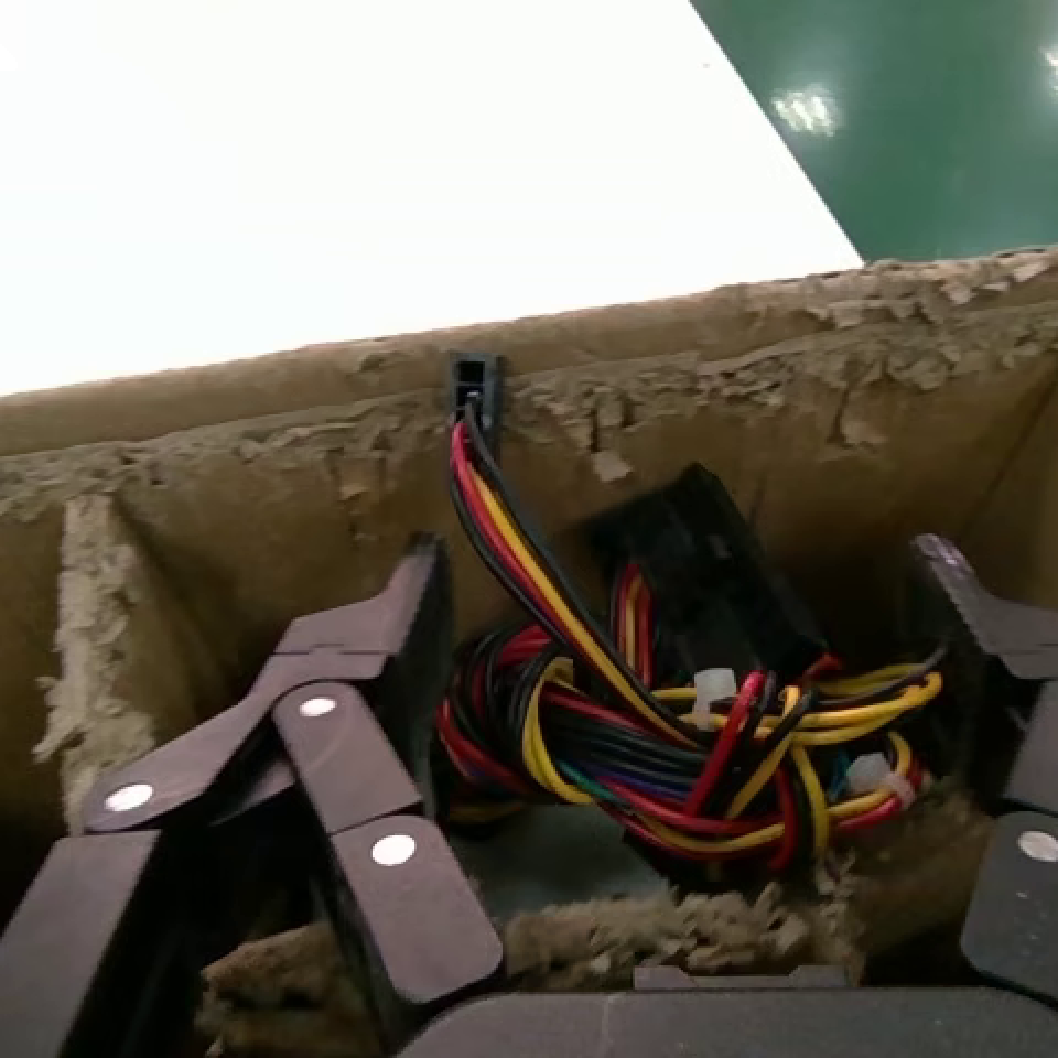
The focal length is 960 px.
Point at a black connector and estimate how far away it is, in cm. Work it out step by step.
Location: (735, 622)
Edge pixels: (657, 624), (761, 554)
Size in pixels = sqrt((761 - 657)^2 + (624 - 554)^2) = 125 px
True size: about 2.4 cm
Distance = focal length * true size / size in pixels = 960 * 2.4 / 125 = 18.4 cm
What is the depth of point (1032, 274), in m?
0.179
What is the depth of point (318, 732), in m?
0.102
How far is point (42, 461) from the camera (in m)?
0.161
